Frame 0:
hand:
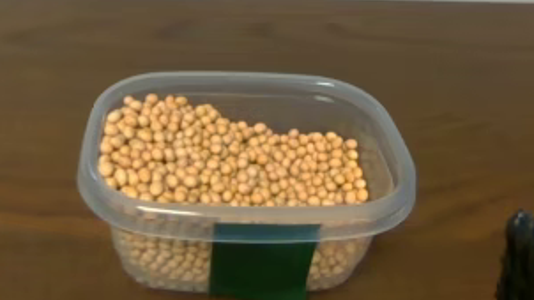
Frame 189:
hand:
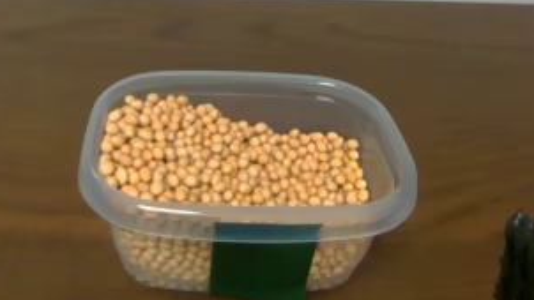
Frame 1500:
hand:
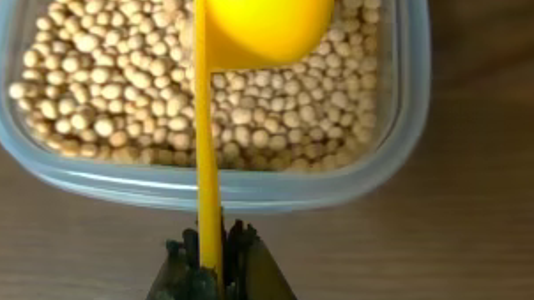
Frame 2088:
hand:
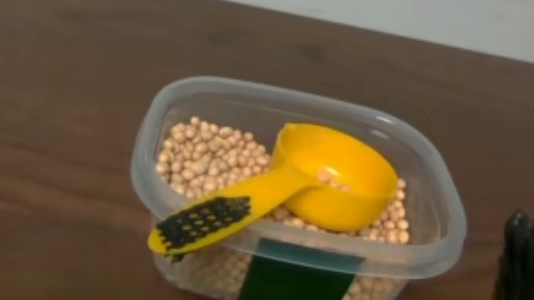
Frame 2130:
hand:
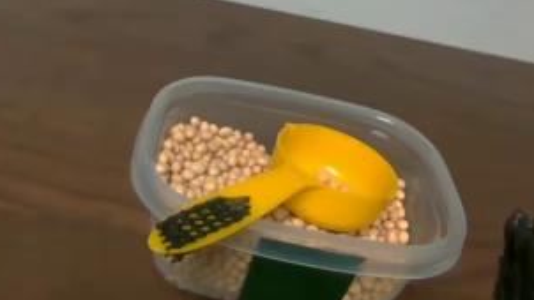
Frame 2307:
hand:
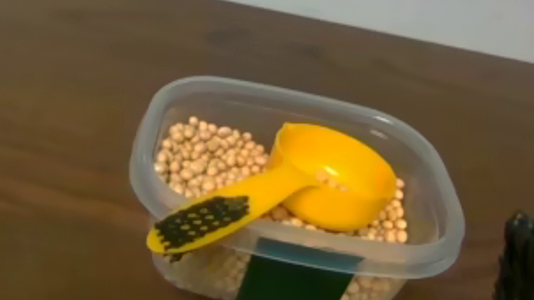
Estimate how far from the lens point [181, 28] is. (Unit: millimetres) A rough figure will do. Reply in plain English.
Around 527 millimeters.
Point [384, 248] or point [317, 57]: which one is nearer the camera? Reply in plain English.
Closer: point [384, 248]
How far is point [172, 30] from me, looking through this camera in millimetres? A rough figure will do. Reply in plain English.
Somewhere near 517 millimeters.
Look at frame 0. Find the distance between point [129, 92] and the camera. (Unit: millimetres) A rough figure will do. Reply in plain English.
It's about 310 millimeters away.
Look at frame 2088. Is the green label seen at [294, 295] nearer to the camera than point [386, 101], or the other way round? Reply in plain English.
Looks like the green label seen at [294, 295].
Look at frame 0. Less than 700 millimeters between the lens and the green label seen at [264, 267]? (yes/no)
Yes
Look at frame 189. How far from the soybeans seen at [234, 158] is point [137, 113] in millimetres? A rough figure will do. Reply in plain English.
Looks like 56 millimeters.
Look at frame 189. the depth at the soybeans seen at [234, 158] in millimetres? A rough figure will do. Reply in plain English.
Approximately 300 millimeters.
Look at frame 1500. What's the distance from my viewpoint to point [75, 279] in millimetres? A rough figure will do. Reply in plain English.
Close to 258 millimeters.
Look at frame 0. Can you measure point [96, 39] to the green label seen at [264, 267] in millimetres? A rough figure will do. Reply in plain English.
Roughly 311 millimeters.
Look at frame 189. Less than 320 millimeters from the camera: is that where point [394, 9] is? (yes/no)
No
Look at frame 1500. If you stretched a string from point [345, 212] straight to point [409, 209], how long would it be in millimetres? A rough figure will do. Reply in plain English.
Just about 27 millimeters.
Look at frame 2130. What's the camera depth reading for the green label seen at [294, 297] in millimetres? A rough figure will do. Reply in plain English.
283 millimeters.
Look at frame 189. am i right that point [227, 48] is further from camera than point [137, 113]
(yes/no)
Yes
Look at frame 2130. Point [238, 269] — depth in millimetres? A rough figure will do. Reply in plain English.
About 270 millimeters.
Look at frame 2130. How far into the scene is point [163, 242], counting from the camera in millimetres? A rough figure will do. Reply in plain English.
Looks like 209 millimeters.
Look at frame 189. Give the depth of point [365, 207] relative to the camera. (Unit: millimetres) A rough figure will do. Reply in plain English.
About 258 millimeters from the camera.
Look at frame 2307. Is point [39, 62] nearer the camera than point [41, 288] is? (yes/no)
No
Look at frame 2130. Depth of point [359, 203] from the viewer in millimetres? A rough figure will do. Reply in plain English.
The depth is 288 millimeters.
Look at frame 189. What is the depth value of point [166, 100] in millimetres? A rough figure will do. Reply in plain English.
Roughly 316 millimeters.
